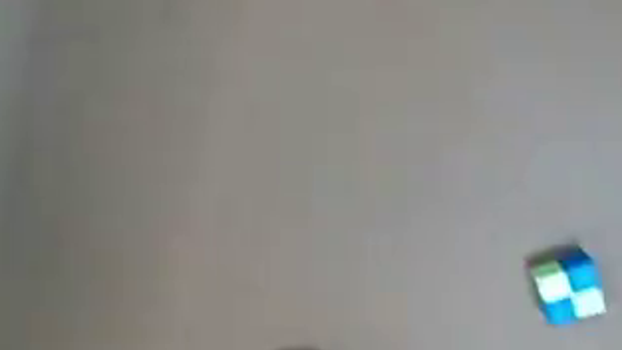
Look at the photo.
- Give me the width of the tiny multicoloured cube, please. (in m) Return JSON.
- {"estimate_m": 0.048}
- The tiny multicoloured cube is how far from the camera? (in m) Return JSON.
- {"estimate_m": 0.539}
